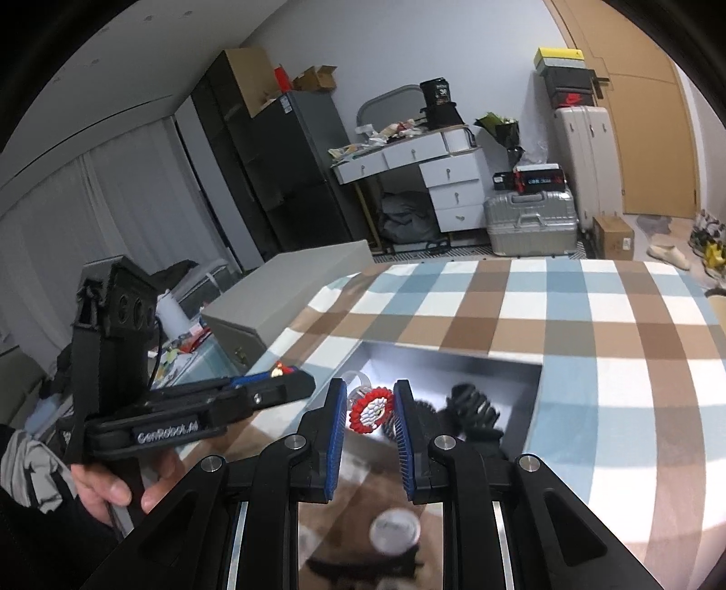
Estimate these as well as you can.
Q: distance between the surface at [403, 174] and the surface at [153, 171]? Round it.
It comes to 3.0m.
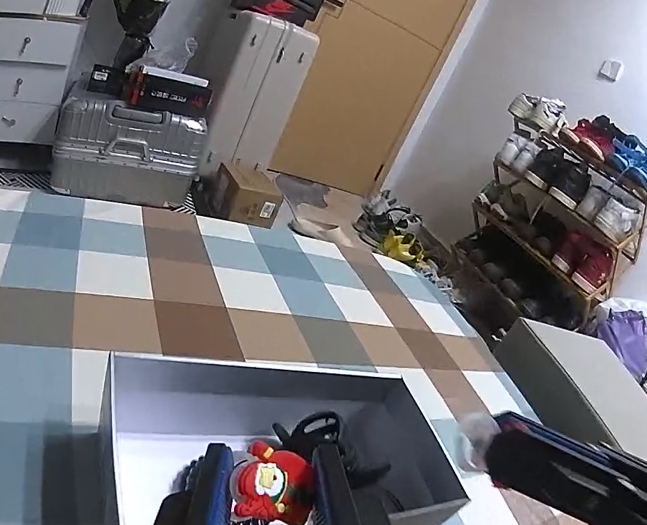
Q: distance between the surface at [193, 400] and the surface at [275, 11]? Round it.
It comes to 1.6m.
